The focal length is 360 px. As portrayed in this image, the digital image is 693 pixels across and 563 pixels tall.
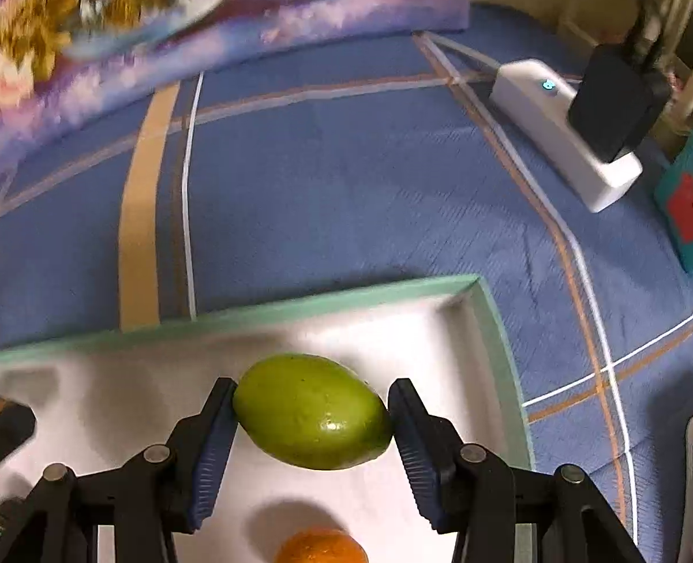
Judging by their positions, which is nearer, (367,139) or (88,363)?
(88,363)

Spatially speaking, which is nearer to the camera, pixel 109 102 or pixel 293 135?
pixel 293 135

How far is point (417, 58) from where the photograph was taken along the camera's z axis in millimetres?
242

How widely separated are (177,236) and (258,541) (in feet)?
0.521

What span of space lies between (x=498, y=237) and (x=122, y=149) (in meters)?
0.262

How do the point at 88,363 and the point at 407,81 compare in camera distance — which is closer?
the point at 88,363

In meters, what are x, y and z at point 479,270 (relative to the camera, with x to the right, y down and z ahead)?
(0.065, -0.006, 0.163)

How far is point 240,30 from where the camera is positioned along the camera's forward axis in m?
0.229

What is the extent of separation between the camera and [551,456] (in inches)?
5.07

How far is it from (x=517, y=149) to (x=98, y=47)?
0.336 metres

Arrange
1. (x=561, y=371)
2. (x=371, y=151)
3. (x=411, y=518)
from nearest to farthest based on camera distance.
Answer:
(x=411, y=518) < (x=561, y=371) < (x=371, y=151)

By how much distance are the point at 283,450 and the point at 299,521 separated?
0.058 metres

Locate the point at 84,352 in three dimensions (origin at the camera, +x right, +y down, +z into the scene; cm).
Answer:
(-12.9, 3.4, 13.8)

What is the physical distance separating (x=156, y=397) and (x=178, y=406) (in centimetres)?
1.3

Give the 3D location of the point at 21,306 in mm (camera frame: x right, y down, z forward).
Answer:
(-223, 15, 167)

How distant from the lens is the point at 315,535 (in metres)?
0.105

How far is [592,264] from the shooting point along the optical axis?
6.36 inches

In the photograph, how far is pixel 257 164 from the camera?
0.194 metres

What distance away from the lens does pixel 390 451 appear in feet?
0.439

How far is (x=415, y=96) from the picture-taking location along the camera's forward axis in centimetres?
22.0

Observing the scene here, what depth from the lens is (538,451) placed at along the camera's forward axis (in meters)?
0.130

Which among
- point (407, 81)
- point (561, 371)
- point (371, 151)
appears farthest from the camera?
point (407, 81)

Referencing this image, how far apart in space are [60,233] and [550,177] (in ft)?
1.082
